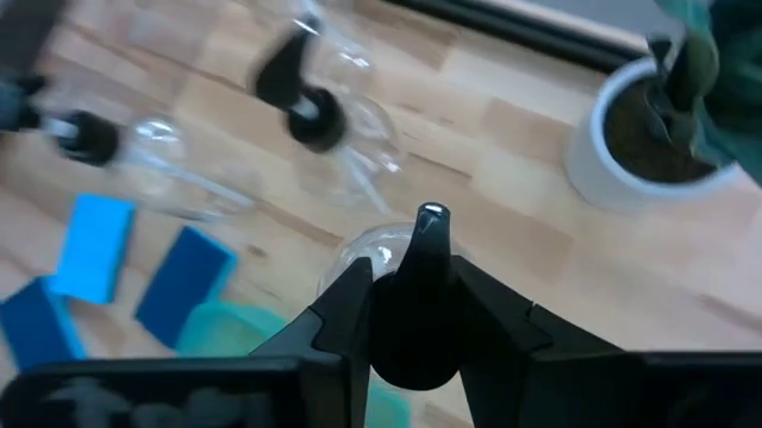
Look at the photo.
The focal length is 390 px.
<question>Comparing closeness to the camera, which of these claims is a mistake: the blue sponge near column 197, row 266 is nearer or the potted plant near column 651, row 168 is nearer?</question>
<answer>the blue sponge is nearer</answer>
<question>If you cut the photo in half but wanted to keep the blue sponge near column 197, row 266, which half would you throw away, right or left?</question>
<answer>right</answer>
<question>Under the rule 'ignore the potted plant near column 651, row 168 unless it is the farther of it and the blue sponge near column 197, row 266 from the lens', is the potted plant near column 651, row 168 ignored?</question>
<answer>yes</answer>
<question>Would a person facing the camera see the potted plant near column 651, row 168 to the right of the blue sponge near column 197, row 266?</question>
<answer>no</answer>
<question>After exchanging the two side halves of this picture, would the right half contain the potted plant near column 651, row 168?</question>
<answer>no</answer>
